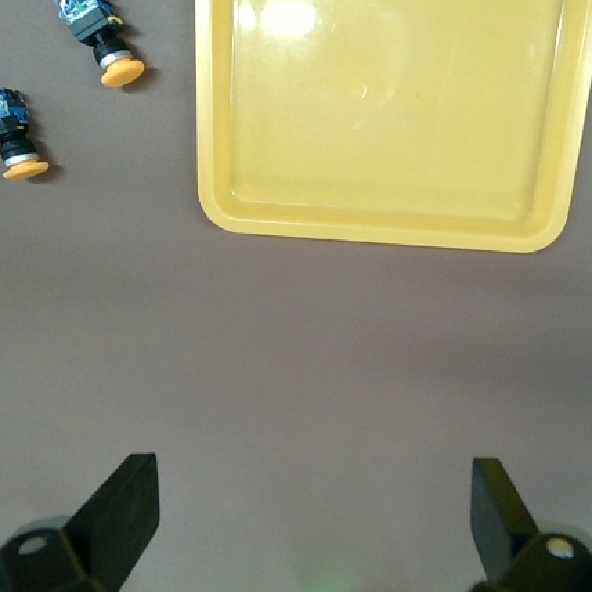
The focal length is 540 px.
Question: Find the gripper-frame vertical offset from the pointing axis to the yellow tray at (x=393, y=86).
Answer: 19.1 centimetres up

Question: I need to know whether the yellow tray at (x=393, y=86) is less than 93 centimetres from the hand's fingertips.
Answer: Yes

